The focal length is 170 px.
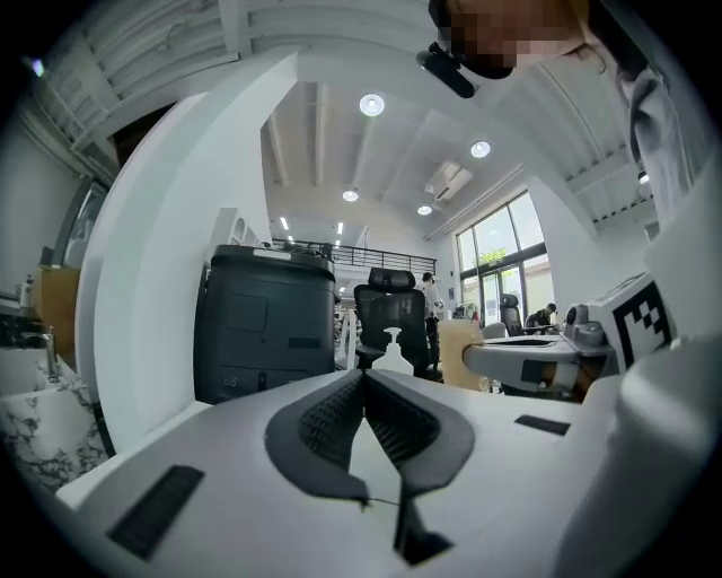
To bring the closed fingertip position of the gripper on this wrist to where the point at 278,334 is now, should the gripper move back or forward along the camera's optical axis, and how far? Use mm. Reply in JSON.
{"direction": "forward", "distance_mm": 439}

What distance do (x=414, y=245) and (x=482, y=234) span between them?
8.801 ft

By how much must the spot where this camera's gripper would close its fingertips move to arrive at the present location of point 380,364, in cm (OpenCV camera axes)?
(3.8, 13.6, 28.9)

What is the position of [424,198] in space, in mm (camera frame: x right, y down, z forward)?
(2329, -3348, 5699)

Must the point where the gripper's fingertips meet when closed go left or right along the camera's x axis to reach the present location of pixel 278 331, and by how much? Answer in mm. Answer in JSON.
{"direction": "left", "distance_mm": 302}

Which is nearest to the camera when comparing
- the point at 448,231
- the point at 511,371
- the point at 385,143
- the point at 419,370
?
the point at 511,371

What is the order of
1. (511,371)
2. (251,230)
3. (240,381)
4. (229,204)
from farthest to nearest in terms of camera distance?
(251,230) → (229,204) → (240,381) → (511,371)

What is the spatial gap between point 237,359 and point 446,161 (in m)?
5.965

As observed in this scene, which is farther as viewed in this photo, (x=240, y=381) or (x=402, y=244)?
(x=402, y=244)

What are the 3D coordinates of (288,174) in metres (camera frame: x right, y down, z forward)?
(-2.604, -4.004, 5.066)

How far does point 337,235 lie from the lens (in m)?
6.387

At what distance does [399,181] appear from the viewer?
5188 millimetres

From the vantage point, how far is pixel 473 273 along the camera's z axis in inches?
213.33

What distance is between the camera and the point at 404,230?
671.8 cm

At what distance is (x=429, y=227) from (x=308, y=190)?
514.3 cm

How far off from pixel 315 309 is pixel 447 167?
574.0 centimetres

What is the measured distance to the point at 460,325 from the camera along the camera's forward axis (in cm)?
16.3

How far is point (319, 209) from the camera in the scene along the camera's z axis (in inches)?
228.74

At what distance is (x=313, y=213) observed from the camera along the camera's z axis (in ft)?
19.096

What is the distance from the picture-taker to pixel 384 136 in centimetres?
374.8

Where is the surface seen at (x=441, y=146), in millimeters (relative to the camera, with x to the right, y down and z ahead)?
(2196, -3923, 3638)

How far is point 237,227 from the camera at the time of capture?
5.312 feet

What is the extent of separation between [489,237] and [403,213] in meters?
3.387

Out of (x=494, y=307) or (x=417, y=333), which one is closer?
(x=417, y=333)

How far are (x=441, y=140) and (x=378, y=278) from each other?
496.8 cm

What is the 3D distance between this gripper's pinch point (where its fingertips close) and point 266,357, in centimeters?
56.2

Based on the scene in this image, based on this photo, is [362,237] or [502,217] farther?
[362,237]
